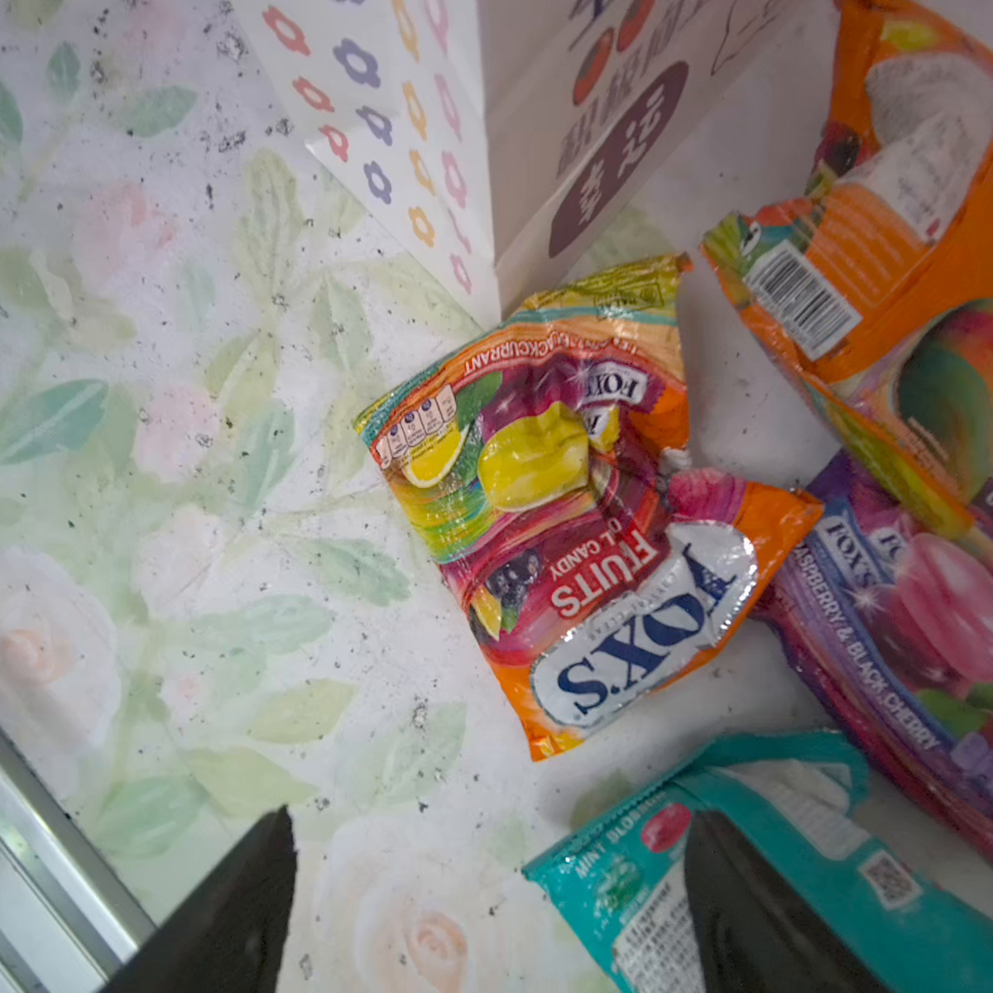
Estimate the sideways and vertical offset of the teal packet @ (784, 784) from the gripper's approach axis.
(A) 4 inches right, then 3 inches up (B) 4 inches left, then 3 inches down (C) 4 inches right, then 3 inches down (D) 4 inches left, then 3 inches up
C
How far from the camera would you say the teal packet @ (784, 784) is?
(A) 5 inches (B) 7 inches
B
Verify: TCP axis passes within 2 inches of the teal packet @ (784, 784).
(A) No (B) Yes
A
